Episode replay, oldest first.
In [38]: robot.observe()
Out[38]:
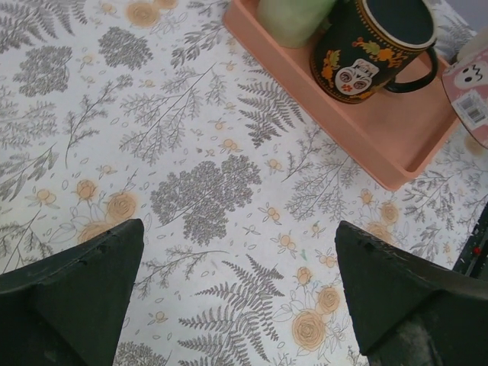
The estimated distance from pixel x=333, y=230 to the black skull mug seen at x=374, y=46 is 21.3 cm.
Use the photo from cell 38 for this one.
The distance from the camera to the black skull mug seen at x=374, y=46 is 35.4 cm.
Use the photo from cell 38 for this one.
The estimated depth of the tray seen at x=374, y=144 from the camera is 41.2 cm.
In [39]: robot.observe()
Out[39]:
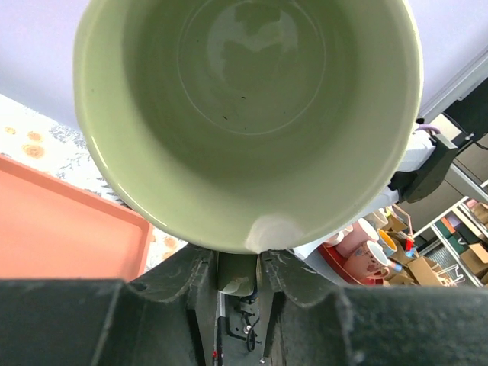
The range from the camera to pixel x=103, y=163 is 10.7 cm.
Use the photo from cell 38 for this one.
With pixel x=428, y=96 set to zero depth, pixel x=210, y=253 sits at -15.5 cm.
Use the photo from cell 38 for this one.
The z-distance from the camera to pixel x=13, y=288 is 6.9 cm.
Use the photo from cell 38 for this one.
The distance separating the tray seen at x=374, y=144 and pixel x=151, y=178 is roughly 27.3 cm.
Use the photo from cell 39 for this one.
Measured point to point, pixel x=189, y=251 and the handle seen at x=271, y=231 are 3.1 cm apart.
